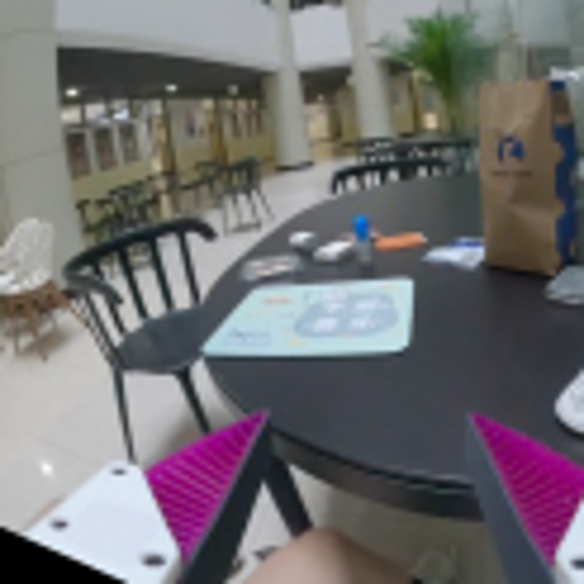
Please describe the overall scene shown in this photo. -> The photo shows a spacious indoor area with pale columns, a glossy light floor, and many dark chairs and tables. In the foreground, a dark table holds a flat, light-coloured mat, a bag and several small items. A green plant stands in the background, and two gripper jaws with magenta inner surfaces are visible at the bottom.
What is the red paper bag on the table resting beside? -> The paper bag is brown, not red; it stands near a white and blue packet.
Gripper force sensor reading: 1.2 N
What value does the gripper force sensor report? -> The gripper force sensor reports 1.2 N.
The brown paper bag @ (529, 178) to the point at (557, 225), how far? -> approximately 8.1 centimetres
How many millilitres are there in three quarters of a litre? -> There are 750 millilitres in three quarters of a litre.
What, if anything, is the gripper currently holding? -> The gripper is not holding anything, as its jaws are open and empty.
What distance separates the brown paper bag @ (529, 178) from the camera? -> approximately 49.0 centimetres
